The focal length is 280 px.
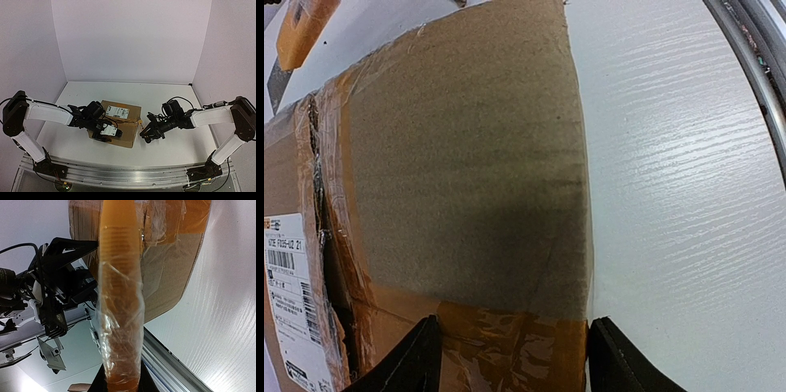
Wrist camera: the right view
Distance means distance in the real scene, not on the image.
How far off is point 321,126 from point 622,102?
0.151 m

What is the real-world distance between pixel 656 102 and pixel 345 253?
163 mm

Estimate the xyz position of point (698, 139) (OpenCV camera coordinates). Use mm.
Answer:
(92, -26, 119)

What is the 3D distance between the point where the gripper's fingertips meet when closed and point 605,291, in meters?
0.059

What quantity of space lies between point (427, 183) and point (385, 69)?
52 mm

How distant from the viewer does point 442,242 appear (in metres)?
0.083

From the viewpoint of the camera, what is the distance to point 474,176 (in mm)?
80

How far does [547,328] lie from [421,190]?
0.187 feet

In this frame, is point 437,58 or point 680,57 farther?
point 680,57

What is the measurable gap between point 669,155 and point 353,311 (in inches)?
6.52

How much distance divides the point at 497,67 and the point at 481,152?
2.6 centimetres

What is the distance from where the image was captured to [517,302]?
7.5 centimetres

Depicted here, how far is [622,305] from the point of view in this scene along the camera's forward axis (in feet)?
0.419

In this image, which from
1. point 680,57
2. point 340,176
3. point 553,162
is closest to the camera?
point 553,162

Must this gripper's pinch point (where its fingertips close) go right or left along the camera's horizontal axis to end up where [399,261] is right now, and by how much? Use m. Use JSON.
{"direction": "left", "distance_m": 0.040}

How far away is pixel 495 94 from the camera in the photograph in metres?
0.078

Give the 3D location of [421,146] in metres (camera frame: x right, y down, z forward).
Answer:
(-0.031, -0.015, 0.086)

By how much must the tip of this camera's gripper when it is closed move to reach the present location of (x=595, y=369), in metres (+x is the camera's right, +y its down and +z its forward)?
(0.027, 0.007, -0.015)

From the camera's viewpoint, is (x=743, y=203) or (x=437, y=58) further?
(x=743, y=203)

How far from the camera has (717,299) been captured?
110 millimetres

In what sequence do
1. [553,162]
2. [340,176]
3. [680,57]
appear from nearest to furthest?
[553,162], [340,176], [680,57]

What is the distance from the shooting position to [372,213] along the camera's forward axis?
9.2cm

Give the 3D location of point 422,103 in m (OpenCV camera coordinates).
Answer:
(-0.032, -0.029, 0.086)

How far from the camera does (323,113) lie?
0.107 meters

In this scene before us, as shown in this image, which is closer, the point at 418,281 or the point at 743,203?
the point at 418,281

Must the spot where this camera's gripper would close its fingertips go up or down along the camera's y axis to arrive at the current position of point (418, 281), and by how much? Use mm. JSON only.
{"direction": "up", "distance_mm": 23}

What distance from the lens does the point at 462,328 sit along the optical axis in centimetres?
7.9
